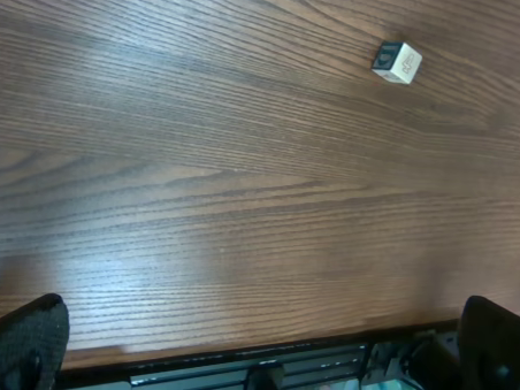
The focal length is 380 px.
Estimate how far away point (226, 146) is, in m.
0.342
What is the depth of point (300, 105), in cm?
36.1
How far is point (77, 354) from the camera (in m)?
0.343
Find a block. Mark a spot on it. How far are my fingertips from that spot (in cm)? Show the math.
Where the fingertips would meet: pixel (253, 316), depth ~ 9.5 cm
Block: pixel (396, 66), depth ~ 35.6 cm
Ahead = object depth - fingertip depth = 35.6 - 9.5 = 26.1 cm
Right of the fingertips ~ 13.4 cm
Down from the fingertips ~ -14.6 cm
Distance = sqrt(ahead**2 + right**2 + down**2) = sqrt(26.1**2 + 13.4**2 + (-14.6)**2) = 32.8 cm
